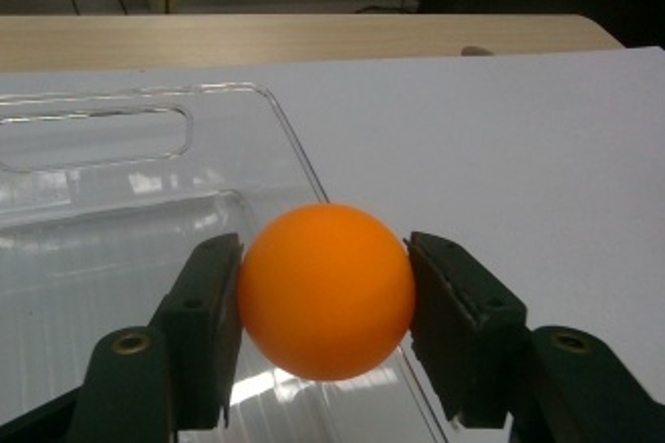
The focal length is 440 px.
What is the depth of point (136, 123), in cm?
28.0
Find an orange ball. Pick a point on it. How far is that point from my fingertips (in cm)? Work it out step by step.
Where the fingertips would meet: pixel (319, 270), depth ~ 11.4 cm
Orange ball: pixel (325, 278), depth ~ 7.5 cm
Forward = object depth - fingertip depth = 7.5 - 11.4 = -3.9 cm
Right of the fingertips ~ -0.2 cm
Down from the fingertips ~ -0.1 cm
Total distance = sqrt(forward**2 + right**2 + down**2) = sqrt((-3.9)**2 + (-0.2)**2 + (-0.1)**2) = 3.9 cm
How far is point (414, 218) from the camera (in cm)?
28.7
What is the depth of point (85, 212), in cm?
23.7
